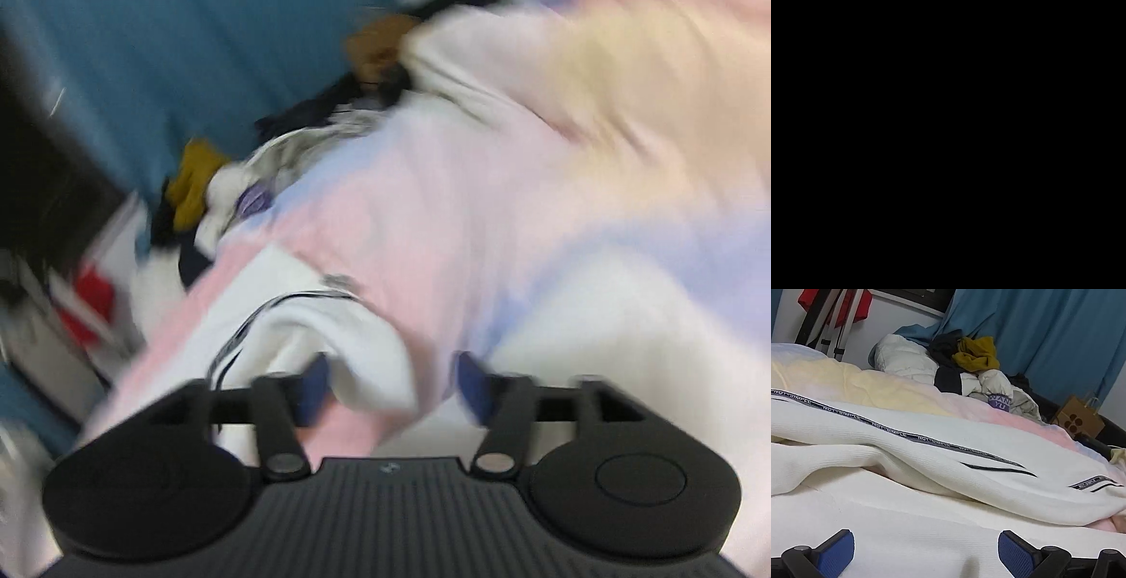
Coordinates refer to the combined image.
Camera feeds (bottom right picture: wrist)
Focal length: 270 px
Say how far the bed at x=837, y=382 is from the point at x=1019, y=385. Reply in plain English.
1.19 meters
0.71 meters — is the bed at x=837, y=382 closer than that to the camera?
Yes.
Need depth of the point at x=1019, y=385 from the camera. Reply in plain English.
The camera is 1.46 meters from the point at x=1019, y=385.
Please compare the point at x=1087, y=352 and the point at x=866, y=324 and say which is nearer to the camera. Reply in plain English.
Should be the point at x=866, y=324.
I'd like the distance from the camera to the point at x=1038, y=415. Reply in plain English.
Maybe 1.43 meters.
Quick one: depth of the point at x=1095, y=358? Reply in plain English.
I'd estimate 1.92 meters.
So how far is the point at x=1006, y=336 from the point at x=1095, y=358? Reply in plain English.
It's about 0.82 meters.
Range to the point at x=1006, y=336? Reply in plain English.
Approximately 1.68 meters.
